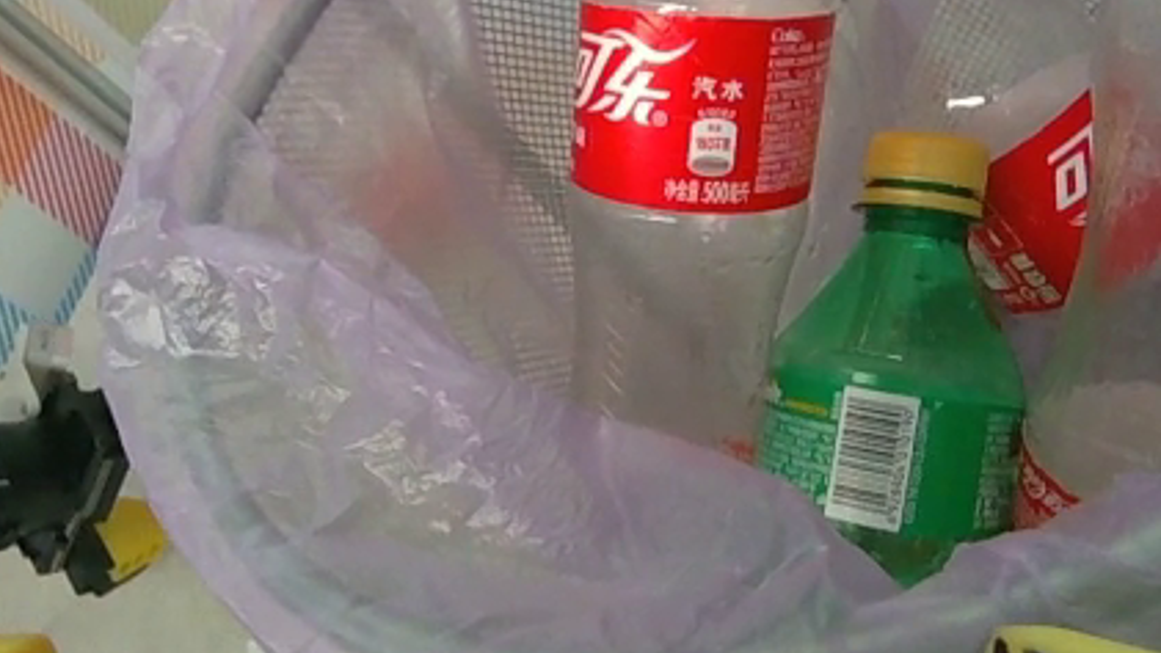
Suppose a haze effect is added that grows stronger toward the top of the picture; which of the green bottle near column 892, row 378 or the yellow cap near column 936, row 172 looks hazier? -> the yellow cap
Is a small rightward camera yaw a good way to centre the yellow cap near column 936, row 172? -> yes
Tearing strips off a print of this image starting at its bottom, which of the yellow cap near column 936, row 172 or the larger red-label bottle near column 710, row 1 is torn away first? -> the yellow cap
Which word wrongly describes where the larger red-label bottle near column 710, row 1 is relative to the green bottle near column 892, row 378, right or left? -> right
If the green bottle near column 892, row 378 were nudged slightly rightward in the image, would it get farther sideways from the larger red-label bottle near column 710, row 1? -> yes
